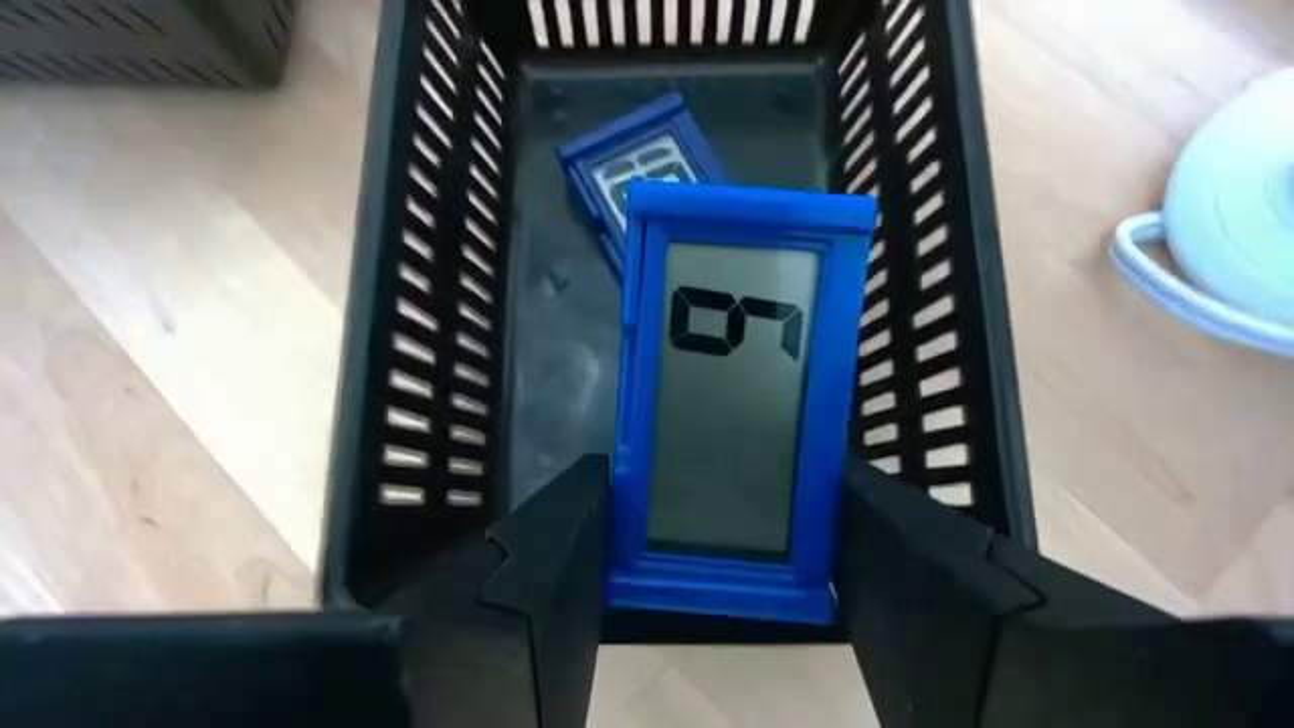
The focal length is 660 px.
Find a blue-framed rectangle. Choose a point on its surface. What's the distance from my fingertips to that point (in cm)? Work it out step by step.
Where the fingertips would meet: pixel (712, 479), depth: about 10.9 cm
Blue-framed rectangle: pixel (753, 219), depth: about 8.6 cm
Forward = object depth - fingertip depth = 8.6 - 10.9 = -2.3 cm
Right of the fingertips: about 0.3 cm
Down from the fingertips: about -3.8 cm
Total distance = sqrt(forward^2 + right^2 + down^2) = sqrt((-2.3)^2 + 0.3^2 + (-3.8)^2) = 4.5 cm
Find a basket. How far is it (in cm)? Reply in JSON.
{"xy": [829, 87], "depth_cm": 18.4}
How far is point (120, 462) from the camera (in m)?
0.169
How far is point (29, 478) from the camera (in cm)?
16.9
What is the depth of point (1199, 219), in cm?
15.6
